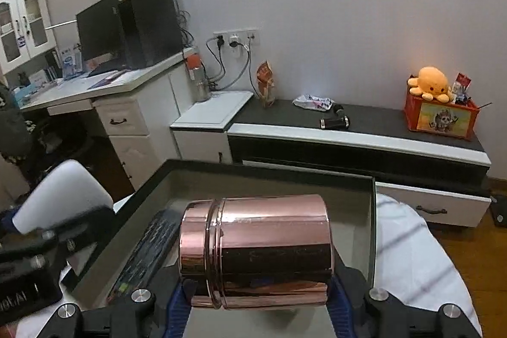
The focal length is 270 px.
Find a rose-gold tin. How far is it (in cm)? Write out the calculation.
Position in the image: (256, 252)
Opposite edges: (179, 256), (333, 249)
Span in the image = sqrt((333 - 179)^2 + (256 - 249)^2) = 154 px
Real span ≈ 5.2 cm
Distance from the camera = focal length * real span / span in the image = 270 * 5.2 / 154 = 9.1 cm
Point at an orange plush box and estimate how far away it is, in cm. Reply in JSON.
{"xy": [454, 120], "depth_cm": 89.1}
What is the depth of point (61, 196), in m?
0.114
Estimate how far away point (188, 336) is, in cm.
21.0
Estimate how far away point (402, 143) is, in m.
0.940
